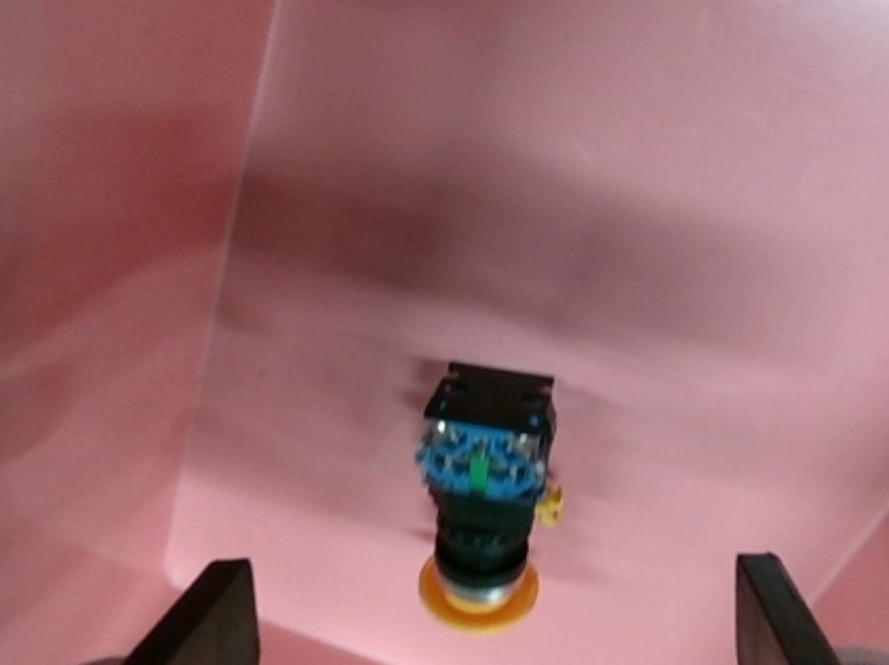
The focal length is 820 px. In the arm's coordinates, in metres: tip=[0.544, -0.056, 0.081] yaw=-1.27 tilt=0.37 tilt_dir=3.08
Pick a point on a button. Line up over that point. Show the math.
Button: pixel (485, 487)
Going straight down, the gripper lands at: (550, 345)
Offset right in the picture: about -0.014 m
Offset up in the picture: about -0.029 m
Picture right, in the arm's axes = (cos(yaw), sin(yaw)) = (cos(-1.27), sin(-1.27)) = (0.296, -0.955)
Picture up, in the arm's axes = (-sin(yaw), cos(yaw)) = (0.955, 0.296)
Move = offset right * picture right + offset up * picture up = -0.014 * (0.296, -0.955) + (-0.029) * (0.955, 0.296) = (-0.032, 0.005) m
Target = tip + move = (0.544, -0.056) + (-0.032, 0.005) = (0.512, -0.051) m
Length of the move = sqrt((-0.032)^2 + 0.005^2) = 0.032 m
Already lined up (within 0.02 m)? 0.032 >= 0.02, so no
